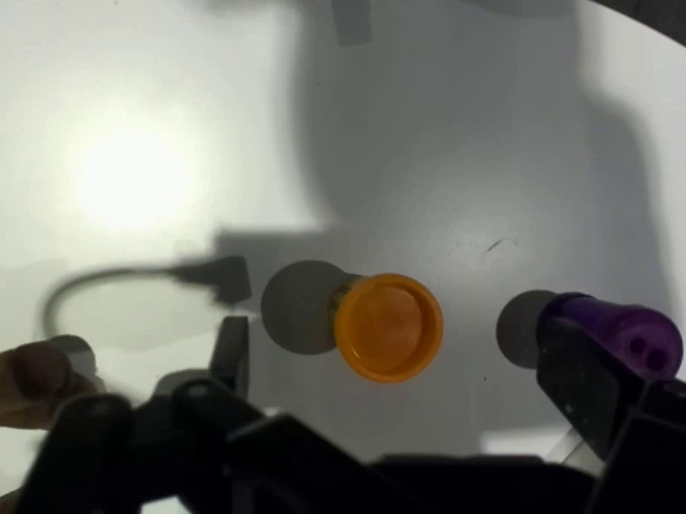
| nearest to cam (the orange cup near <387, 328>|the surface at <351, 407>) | the orange cup near <387, 328> |
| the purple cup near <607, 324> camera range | 29 cm |
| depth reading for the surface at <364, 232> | 30 cm |
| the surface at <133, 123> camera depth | 27 cm |
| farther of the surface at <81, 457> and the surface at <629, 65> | the surface at <629, 65> |
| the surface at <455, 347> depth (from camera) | 32 cm |
